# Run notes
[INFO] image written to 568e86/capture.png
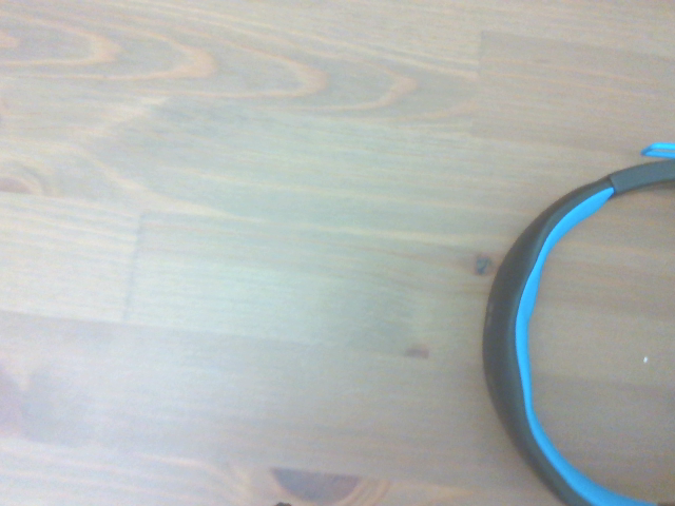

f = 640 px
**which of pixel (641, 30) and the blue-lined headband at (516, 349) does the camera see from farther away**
Pixel (641, 30).

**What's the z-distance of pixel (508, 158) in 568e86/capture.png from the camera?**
26.7 centimetres.

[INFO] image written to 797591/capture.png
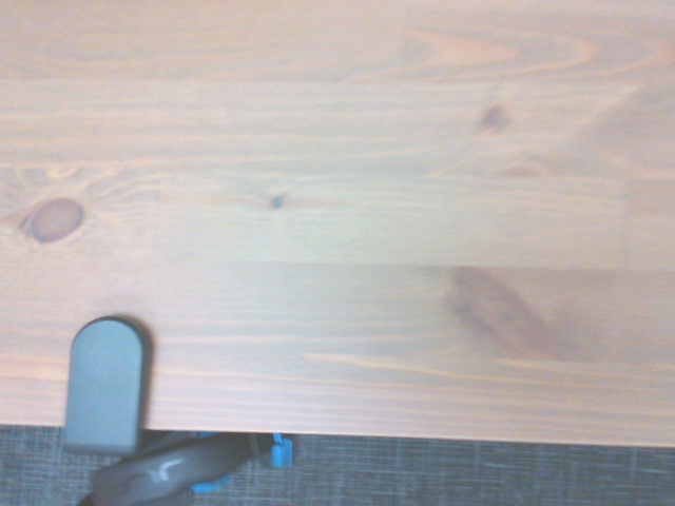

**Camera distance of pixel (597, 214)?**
30.4 centimetres.

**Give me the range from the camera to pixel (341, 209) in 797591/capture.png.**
30.9 centimetres.

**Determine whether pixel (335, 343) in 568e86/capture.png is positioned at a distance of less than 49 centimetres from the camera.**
Yes.

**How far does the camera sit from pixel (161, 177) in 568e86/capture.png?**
25.7 centimetres.

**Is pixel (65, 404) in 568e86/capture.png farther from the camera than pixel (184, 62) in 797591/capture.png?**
No.

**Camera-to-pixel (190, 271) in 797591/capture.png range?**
31.3 centimetres.

